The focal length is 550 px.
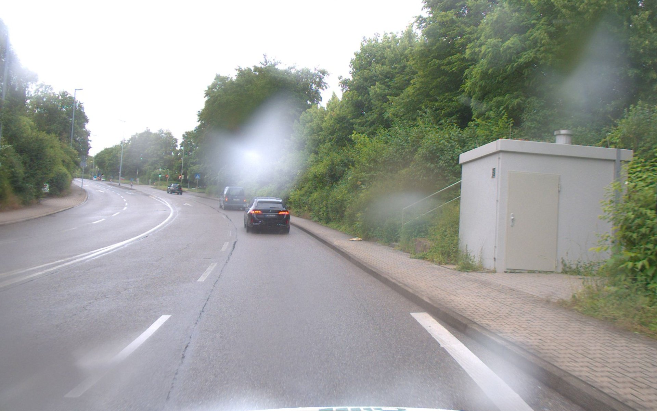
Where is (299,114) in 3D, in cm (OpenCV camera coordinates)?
(-429, -1042, 6913)

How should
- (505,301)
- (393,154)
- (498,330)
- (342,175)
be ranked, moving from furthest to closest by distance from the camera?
(342,175)
(393,154)
(505,301)
(498,330)

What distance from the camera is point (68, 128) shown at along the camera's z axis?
6155 cm

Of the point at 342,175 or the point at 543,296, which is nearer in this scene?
the point at 543,296

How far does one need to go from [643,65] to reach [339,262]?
11.4 m

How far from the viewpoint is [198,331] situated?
6490mm

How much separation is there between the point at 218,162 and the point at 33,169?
44.3m

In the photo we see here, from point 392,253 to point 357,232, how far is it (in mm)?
8320

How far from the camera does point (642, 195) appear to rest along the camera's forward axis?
23.1 feet

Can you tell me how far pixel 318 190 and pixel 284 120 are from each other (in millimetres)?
34751

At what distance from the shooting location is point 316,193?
3503 cm

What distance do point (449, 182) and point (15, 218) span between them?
70.3 feet

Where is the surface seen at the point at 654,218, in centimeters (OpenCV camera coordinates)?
(399, 19, 688)

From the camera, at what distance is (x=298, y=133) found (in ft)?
195

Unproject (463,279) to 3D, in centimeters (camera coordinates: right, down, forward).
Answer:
(241, 137, 1023)

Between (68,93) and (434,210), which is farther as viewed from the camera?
(68,93)

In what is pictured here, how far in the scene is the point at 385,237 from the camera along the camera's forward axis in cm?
1999

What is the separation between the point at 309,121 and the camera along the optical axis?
60.4m

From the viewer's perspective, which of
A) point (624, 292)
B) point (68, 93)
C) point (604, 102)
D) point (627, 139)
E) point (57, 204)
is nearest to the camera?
point (624, 292)

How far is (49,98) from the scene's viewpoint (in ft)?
190

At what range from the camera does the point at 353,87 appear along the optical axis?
40.4m

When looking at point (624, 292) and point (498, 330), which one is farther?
point (624, 292)

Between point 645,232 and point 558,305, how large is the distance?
1.45m
